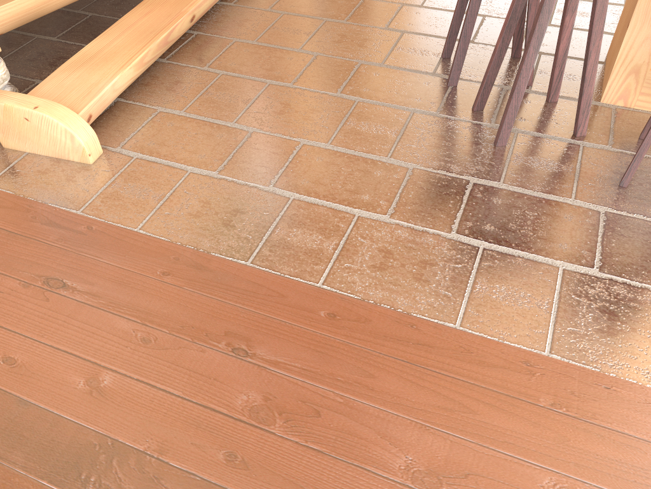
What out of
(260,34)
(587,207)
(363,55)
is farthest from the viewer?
(260,34)

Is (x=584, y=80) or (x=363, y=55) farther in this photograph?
(x=363, y=55)

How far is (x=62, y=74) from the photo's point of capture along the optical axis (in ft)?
9.33

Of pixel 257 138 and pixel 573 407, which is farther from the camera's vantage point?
pixel 257 138

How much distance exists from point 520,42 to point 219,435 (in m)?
2.65

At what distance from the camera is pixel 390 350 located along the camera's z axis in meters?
1.89

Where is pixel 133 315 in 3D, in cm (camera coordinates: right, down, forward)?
(-69, 25, 202)

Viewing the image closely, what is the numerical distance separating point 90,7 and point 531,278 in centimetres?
344

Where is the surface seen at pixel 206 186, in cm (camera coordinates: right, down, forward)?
(-53, -26, 251)

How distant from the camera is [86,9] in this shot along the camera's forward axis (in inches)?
151

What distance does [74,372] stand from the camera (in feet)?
6.13

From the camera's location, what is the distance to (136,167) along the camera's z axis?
2620 mm

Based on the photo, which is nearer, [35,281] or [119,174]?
[35,281]

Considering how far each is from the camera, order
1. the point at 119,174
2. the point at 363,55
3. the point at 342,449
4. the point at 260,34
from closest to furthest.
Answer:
1. the point at 342,449
2. the point at 119,174
3. the point at 363,55
4. the point at 260,34

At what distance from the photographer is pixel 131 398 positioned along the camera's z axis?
1796 mm

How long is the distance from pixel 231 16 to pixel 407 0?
46.6 inches

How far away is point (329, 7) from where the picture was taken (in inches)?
148

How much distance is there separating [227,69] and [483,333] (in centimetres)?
214

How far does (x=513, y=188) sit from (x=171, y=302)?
4.93 ft

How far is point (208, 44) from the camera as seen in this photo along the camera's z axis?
3.44 metres

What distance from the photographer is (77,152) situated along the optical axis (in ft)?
8.55

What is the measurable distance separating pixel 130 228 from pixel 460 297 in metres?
1.36

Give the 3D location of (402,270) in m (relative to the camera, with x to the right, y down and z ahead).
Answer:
(0.29, 0.10, 2.14)
